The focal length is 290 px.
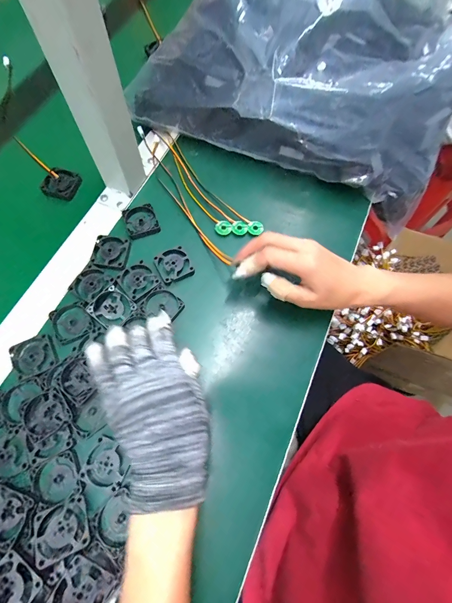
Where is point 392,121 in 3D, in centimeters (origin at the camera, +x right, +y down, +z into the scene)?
(20.9, -22.5, 36.7)

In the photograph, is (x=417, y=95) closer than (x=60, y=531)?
No

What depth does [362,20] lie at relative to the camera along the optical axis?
0.425 meters

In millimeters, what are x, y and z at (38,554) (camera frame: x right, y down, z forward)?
(-154, 208, 241)

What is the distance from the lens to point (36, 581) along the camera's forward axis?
23.6cm

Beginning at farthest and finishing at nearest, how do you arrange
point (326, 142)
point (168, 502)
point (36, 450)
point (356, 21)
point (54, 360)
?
point (356, 21) → point (326, 142) → point (54, 360) → point (36, 450) → point (168, 502)

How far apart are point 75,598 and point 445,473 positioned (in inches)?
12.73

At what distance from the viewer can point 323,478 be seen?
1.278 feet

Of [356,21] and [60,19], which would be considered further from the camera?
[356,21]

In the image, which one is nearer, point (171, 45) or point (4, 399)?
point (4, 399)

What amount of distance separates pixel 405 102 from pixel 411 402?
0.425m

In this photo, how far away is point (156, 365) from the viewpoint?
0.815 ft

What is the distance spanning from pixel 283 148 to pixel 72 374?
1.220 ft

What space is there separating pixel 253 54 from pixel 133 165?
7.72 inches

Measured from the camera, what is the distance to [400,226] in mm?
663

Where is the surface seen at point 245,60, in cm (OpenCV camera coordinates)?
(2.4, -29.3, 35.5)

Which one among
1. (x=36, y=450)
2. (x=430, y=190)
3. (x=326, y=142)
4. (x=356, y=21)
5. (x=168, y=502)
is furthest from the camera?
(x=430, y=190)

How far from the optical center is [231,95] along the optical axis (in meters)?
0.361

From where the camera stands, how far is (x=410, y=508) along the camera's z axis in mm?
257

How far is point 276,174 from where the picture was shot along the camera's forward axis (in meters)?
0.423

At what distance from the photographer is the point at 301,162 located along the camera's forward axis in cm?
39.2

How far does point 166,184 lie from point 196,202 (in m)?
0.052

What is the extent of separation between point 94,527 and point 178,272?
0.853 ft
